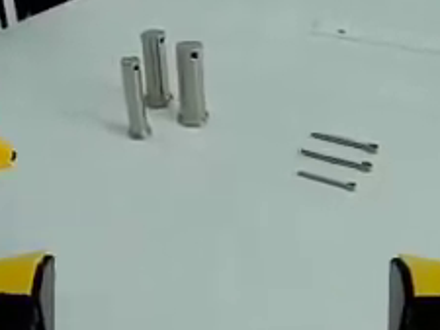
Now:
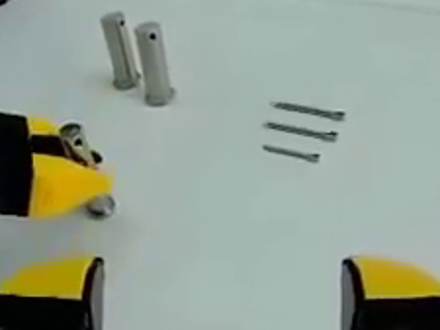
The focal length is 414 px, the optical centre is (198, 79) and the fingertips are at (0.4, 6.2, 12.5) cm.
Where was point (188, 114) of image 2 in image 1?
[222, 137]
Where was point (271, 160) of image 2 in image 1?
[307, 186]
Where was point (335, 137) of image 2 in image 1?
[369, 168]
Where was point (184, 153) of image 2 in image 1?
[218, 174]
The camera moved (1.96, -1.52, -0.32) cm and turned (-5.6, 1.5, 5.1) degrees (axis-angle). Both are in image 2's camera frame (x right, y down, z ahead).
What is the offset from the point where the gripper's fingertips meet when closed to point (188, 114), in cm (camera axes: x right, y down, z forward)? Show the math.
Same point in image 1: (222, 137)
Lens distortion: small
Corrected for the turn = (222, 137) rotated by (5.6, -1.5, -5.1) degrees = (214, 94)
Shift in x = 214 − 188 = 26 px
Pixels from centre = 214 − 198 = 16 px
Depth = (focal length × move right − pixels from centre × move ahead) ÷ shift = (414 × 1.96 − 16 × (-0.32)) ÷ 26 = (811.44 − (-5.12)) ÷ 26 = 816.56 ÷ 26 = 31.4 cm
Right of the camera = (x − centre x) × depth ÷ focal length = (188 − 198) × 31.4 ÷ 414 = -0.8 cm
Down from the camera = (y − centre y) × depth ÷ focal length = (114 − 79) × 31.4 ÷ 414 = 2.7 cm
From the fingertips = (right, down, depth) − fingertips = (-0.8, 2.7, 31.4) − (0.4, 6.2, 12.5) = (-1.2, -3.5, 18.9) cm
Between the fingers? no
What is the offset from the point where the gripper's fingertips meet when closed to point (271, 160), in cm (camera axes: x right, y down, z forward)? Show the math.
Same point in image 1: (307, 186)
Lens distortion: too large to triangulate
Depth by eye ≈ 26.3 cm
Right of the camera ≈ 4.8 cm
Down from the camera ≈ 5.3 cm
From the fingertips = (right, down, depth) − fingertips = (4.8, 5.3, 26.3) − (0.4, 6.2, 12.5) = (4.4, -0.9, 13.8) cm
Between the fingers? no
